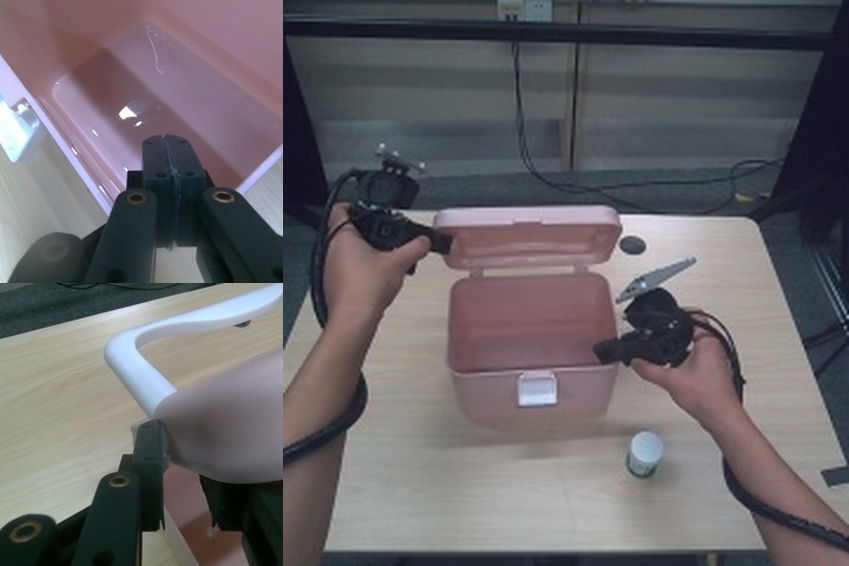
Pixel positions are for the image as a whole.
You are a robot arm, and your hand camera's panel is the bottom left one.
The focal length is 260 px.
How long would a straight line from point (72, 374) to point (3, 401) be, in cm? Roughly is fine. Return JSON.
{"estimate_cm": 10}

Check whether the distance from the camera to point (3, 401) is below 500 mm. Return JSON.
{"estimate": true}

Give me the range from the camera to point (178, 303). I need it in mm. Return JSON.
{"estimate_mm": 450}

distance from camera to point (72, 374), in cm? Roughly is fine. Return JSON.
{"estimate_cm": 38}

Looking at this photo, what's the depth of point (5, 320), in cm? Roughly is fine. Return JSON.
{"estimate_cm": 125}

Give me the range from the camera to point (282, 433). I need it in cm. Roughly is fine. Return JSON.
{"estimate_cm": 6}

